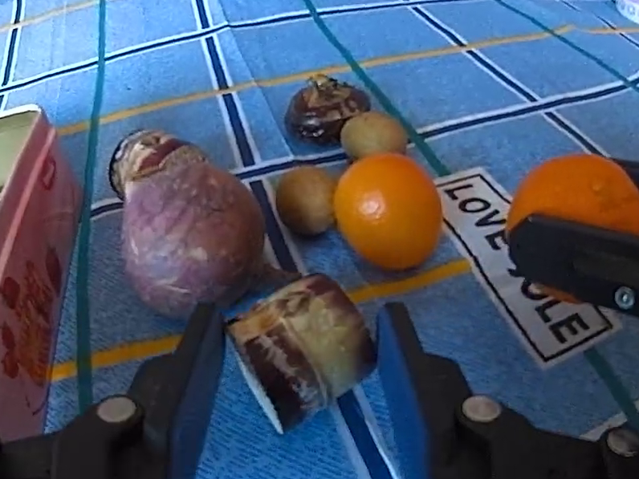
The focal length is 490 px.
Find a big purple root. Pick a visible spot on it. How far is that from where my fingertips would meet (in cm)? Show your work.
Where the fingertips would meet: at (298, 320), depth: about 13.1 cm
Big purple root: at (189, 237), depth: about 13.1 cm
Ahead = object depth - fingertip depth = 13.1 - 13.1 = 0.0 cm
Right of the fingertips: about -3.0 cm
Down from the fingertips: about -2.2 cm
Straight-line distance = sqrt(ahead^2 + right^2 + down^2) = sqrt(0.0^2 + (-3.0)^2 + (-2.2)^2) = 3.7 cm
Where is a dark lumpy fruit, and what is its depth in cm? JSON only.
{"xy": [326, 109], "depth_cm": 21.6}
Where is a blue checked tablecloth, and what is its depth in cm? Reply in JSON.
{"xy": [474, 62], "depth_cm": 27.8}
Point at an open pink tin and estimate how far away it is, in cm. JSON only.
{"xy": [23, 253], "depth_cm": 14.4}
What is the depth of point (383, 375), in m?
0.107
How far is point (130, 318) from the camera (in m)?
0.157
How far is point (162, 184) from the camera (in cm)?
14.0
